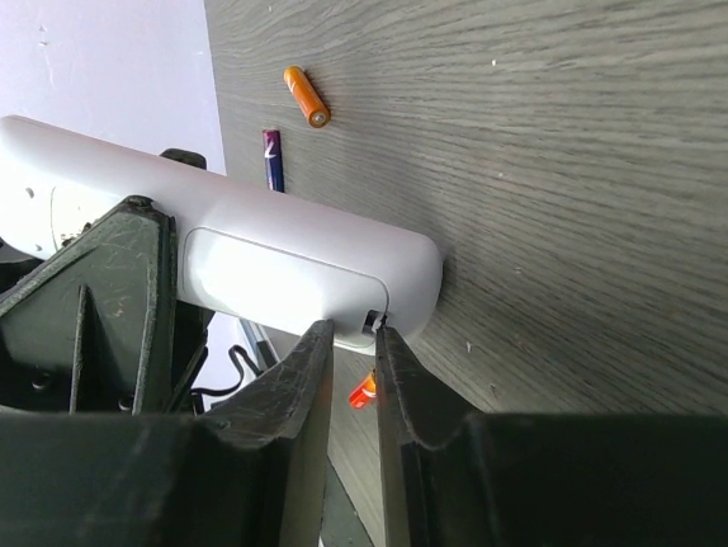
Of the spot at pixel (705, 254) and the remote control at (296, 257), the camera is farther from the remote control at (296, 257).
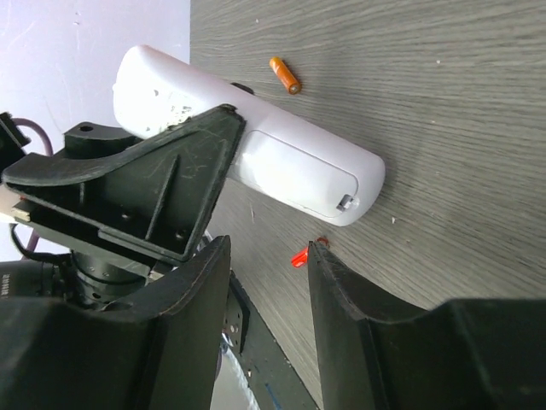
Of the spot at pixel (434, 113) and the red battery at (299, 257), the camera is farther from the red battery at (299, 257).
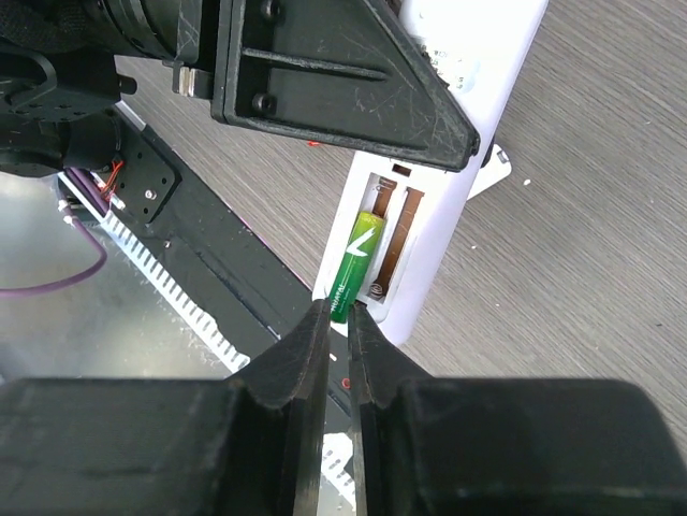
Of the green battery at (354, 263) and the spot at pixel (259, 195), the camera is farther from the spot at pixel (259, 195).
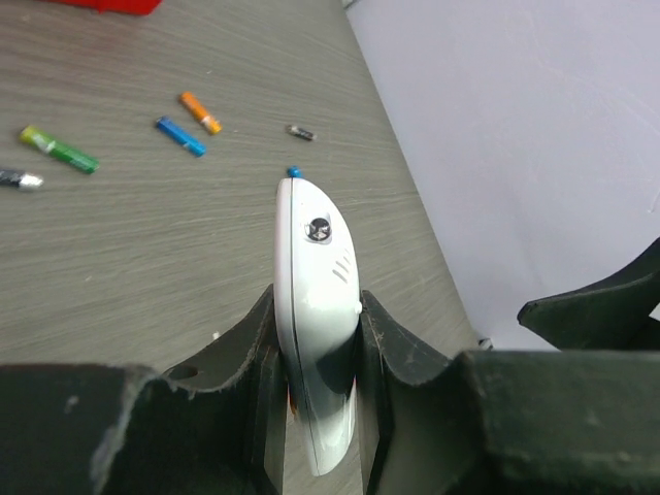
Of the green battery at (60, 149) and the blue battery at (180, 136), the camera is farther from the blue battery.
